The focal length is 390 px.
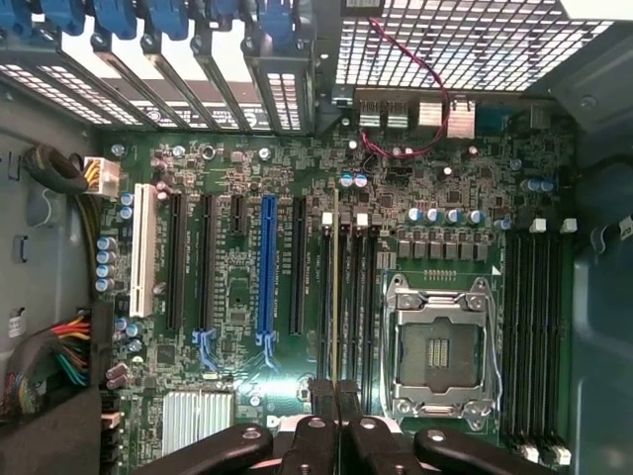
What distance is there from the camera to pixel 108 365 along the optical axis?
25.7 cm

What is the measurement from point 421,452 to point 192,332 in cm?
20.7

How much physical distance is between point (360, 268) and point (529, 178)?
13.1 cm

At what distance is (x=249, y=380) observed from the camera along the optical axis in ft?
0.858

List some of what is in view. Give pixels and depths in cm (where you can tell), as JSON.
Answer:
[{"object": "ram", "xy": [335, 287]}, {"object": "CPU socket", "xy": [435, 346], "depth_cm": 26.0}]

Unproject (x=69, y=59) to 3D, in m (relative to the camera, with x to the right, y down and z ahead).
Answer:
(-0.105, -0.078, 0.165)

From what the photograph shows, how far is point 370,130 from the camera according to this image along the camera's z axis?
0.258 metres

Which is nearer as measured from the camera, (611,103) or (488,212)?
(611,103)

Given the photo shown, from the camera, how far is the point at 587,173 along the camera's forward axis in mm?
252

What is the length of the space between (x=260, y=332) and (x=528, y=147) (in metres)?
0.220

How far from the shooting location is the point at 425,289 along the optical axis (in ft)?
0.857

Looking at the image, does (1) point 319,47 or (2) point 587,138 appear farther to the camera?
(2) point 587,138

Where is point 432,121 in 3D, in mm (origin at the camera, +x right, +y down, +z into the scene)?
(71, -74, 237)

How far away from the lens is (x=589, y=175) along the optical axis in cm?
24.9

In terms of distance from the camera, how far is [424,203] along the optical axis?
0.866ft

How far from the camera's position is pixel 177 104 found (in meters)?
0.216

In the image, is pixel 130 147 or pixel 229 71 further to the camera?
pixel 130 147

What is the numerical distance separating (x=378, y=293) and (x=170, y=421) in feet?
0.524
